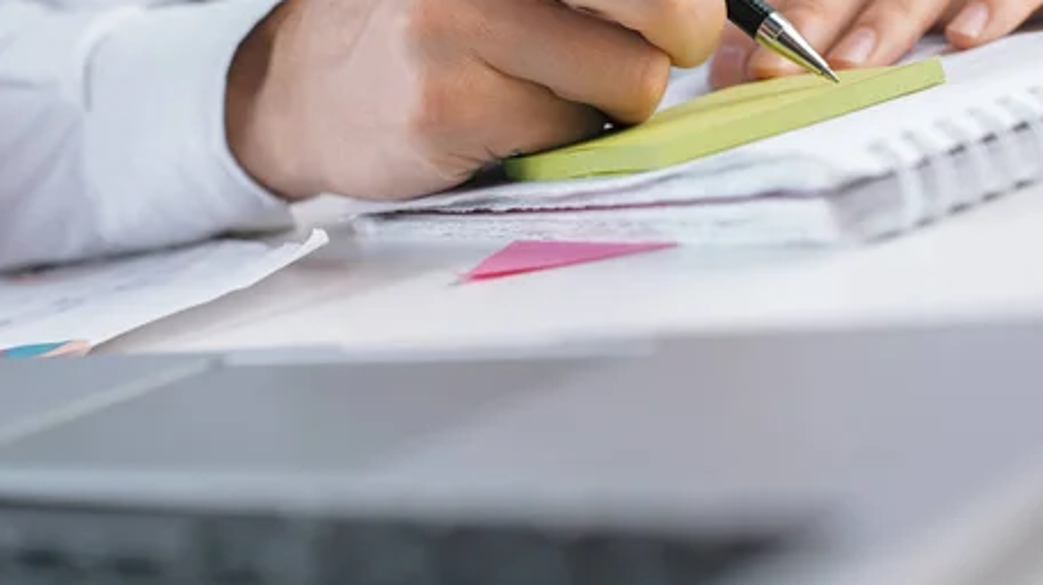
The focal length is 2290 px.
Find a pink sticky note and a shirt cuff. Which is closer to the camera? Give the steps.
Pink sticky note: at (554, 257), depth ~ 48.1 cm
Shirt cuff: at (172, 124), depth ~ 61.9 cm
Compare the depths: 48.1 < 61.9
Closer: pink sticky note
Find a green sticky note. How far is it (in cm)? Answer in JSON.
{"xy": [723, 124], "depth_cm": 47.7}
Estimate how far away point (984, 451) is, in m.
0.309
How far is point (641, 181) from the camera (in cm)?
46.8
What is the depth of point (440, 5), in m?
0.522
